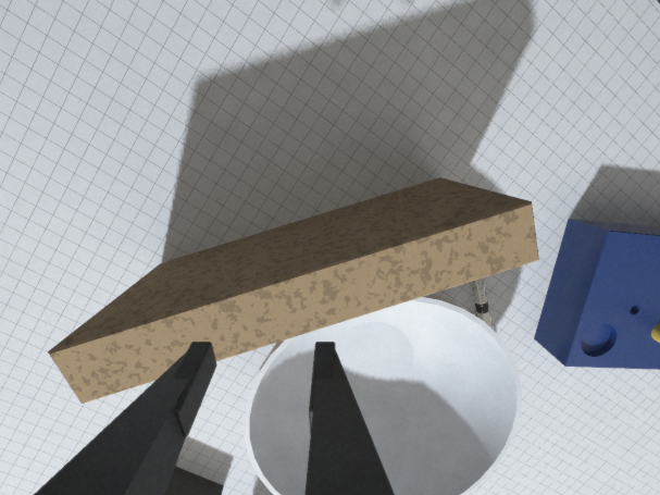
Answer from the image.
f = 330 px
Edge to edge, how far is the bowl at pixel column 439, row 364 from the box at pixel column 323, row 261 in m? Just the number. 0.011
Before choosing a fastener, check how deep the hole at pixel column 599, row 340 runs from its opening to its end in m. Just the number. 0.005
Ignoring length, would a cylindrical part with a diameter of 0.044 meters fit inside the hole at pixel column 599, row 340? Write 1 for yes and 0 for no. 0
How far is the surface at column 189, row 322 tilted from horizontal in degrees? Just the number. 0
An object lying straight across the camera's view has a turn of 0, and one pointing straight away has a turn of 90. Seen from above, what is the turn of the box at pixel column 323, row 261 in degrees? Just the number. 17
